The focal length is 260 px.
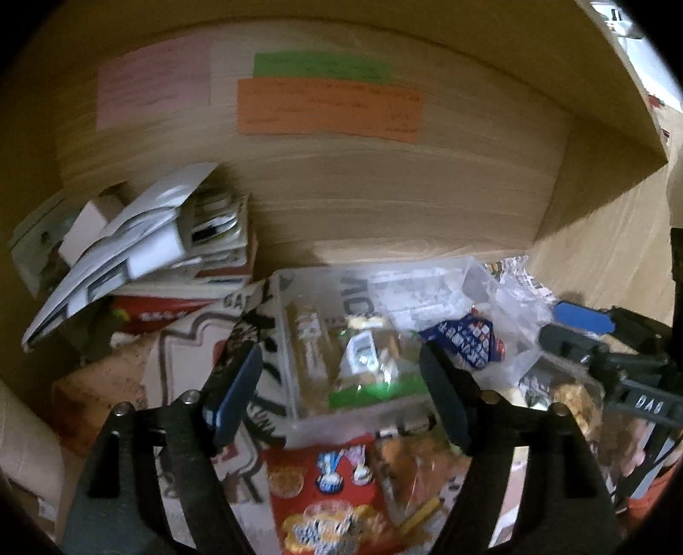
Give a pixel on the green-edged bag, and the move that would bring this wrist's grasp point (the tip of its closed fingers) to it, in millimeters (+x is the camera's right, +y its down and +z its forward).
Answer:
(372, 376), offset (21, 32, 35)

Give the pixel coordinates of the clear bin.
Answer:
[286, 325]

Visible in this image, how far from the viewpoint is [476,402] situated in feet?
0.222

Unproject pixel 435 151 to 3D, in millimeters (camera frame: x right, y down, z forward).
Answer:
(117, -154, 285)

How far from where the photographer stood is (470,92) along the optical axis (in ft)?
0.777

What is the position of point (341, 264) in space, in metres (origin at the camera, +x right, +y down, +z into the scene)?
(0.001, -0.016, 0.359)

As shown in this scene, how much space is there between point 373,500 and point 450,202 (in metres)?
0.355

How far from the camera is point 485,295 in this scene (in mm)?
295

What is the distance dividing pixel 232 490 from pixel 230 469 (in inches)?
0.76

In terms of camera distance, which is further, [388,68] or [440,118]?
[440,118]

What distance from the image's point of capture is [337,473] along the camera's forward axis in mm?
150

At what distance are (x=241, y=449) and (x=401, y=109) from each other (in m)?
0.370

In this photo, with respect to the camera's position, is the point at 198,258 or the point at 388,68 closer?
the point at 198,258

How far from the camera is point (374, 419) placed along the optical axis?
183mm

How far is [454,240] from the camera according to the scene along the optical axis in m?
0.379

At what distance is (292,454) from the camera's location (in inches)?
6.61

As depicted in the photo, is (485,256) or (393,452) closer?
(393,452)

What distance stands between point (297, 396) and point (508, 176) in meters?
0.404

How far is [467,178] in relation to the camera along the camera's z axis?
0.316 metres
